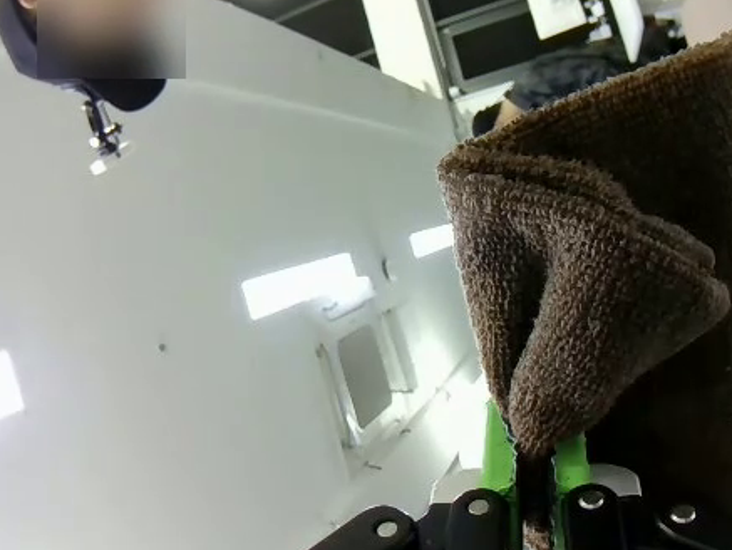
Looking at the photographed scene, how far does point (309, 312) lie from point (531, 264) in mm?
2790

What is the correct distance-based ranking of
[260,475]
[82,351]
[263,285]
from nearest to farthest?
[82,351]
[260,475]
[263,285]

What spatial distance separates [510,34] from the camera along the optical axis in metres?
5.312

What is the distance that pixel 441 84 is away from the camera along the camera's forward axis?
5453 mm

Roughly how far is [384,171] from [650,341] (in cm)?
404.2

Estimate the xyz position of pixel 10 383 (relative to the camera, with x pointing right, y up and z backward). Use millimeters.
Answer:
(-982, -301, -1477)

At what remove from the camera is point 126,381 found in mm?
1848

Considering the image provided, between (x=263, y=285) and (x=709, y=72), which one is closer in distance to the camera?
(x=709, y=72)

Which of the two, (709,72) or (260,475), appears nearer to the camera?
(709,72)

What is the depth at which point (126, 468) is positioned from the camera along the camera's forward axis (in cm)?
174.7

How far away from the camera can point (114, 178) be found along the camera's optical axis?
2002 millimetres

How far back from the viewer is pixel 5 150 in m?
1.610

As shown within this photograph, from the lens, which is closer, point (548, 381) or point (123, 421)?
point (548, 381)

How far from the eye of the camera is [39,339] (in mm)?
1597

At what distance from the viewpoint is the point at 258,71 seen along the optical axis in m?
3.003

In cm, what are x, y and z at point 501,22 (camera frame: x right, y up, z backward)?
(124.8, 236.8, -530.2)

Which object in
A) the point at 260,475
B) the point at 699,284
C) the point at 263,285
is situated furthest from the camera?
the point at 263,285

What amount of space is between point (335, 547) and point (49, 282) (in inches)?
72.70

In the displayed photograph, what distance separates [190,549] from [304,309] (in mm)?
1281

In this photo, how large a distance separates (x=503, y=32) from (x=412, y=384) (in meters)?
3.529

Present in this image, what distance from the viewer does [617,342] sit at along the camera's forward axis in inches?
4.19

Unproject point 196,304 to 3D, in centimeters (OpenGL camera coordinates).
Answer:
(-63.7, -11.2, -223.7)

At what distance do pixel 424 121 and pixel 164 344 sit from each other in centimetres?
362.2
